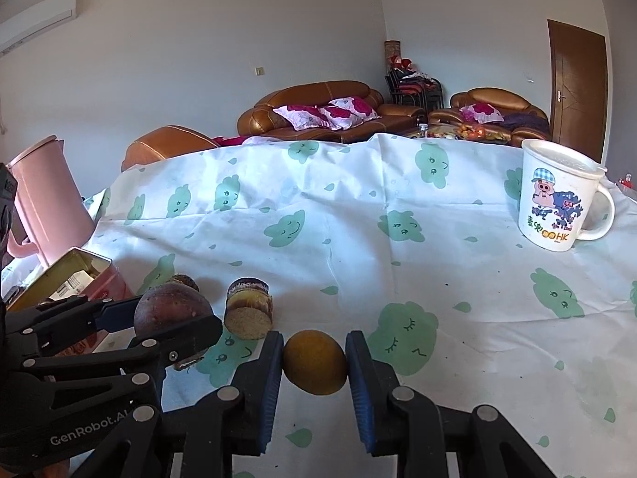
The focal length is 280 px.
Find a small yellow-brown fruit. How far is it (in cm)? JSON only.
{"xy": [314, 364], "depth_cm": 10.6}
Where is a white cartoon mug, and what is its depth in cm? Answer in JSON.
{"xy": [545, 165], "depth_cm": 18.2}
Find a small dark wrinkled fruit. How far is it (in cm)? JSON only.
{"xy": [171, 303], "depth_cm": 14.0}
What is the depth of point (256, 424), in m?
0.07
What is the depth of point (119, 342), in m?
0.20
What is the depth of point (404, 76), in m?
3.19
